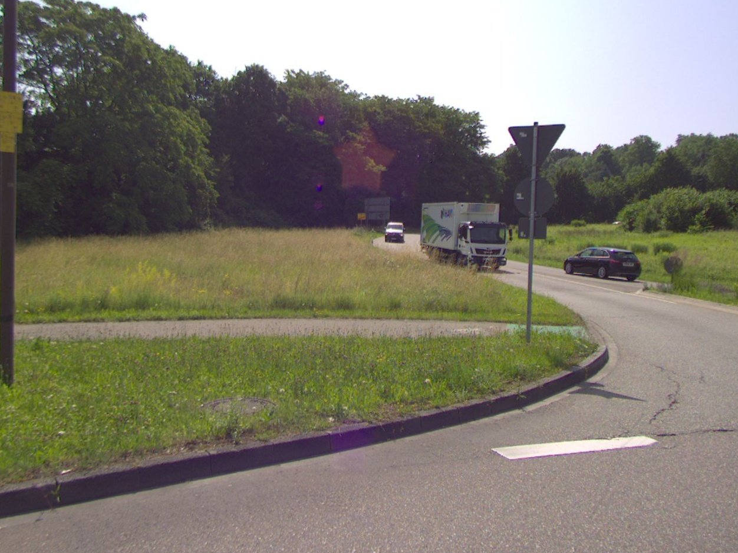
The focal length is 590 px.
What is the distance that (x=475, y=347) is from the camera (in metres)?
8.74

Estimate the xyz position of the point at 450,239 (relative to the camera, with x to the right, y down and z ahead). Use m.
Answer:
(4.53, -2.02, 33.54)

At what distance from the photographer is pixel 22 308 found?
1142cm

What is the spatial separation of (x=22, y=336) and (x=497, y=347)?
7018 millimetres

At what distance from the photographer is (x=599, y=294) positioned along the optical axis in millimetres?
19930

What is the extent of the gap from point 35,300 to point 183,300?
3303mm

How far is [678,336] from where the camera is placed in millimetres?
11799

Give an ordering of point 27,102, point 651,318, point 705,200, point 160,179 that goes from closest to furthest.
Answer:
point 27,102, point 651,318, point 160,179, point 705,200

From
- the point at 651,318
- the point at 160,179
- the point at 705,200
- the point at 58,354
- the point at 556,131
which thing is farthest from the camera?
the point at 705,200

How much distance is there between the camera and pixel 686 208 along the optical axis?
57608mm

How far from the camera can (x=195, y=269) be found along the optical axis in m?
21.6

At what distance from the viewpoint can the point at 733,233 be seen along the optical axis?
4903 cm

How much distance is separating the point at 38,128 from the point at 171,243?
68.2 ft

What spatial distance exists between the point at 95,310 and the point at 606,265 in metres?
24.9

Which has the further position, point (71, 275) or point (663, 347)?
point (71, 275)

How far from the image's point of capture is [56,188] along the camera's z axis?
41111mm

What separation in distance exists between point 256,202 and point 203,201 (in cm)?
1782

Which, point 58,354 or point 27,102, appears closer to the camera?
point 27,102

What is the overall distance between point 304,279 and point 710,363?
982cm

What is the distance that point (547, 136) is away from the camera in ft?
30.0

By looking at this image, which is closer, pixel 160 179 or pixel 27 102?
pixel 27 102

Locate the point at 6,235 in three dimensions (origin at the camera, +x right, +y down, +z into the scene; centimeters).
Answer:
(-2635, -286, 4021)

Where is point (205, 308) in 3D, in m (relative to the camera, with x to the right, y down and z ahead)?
(-3.68, 0.69, 12.87)
